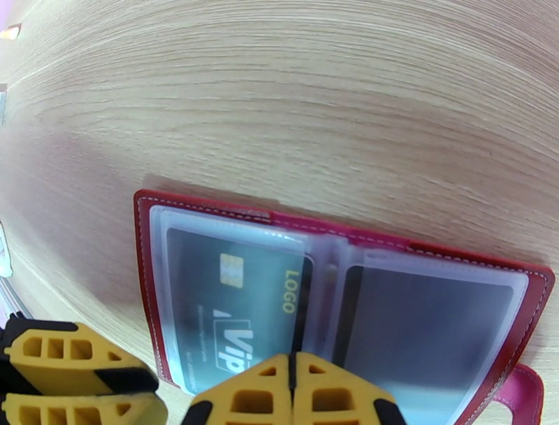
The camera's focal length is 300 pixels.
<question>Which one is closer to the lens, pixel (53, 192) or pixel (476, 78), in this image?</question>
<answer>Pixel (476, 78)</answer>
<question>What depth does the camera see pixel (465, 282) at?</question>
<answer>2.9 inches</answer>
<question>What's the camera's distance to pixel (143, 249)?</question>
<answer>4.2 inches</answer>
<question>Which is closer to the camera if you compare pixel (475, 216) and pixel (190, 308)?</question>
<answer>Pixel (475, 216)</answer>
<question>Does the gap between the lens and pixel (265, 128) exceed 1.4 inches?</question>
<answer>Yes</answer>
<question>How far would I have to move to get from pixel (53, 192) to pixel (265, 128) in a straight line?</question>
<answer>6.1 inches</answer>
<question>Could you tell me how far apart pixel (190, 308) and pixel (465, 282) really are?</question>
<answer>3.7 inches</answer>
